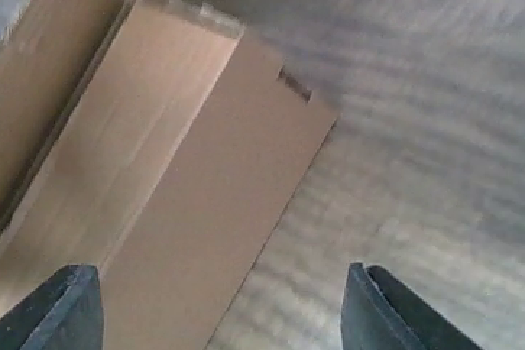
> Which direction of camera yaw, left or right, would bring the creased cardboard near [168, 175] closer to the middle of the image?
left
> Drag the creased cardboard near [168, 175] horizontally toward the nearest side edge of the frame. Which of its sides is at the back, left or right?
right
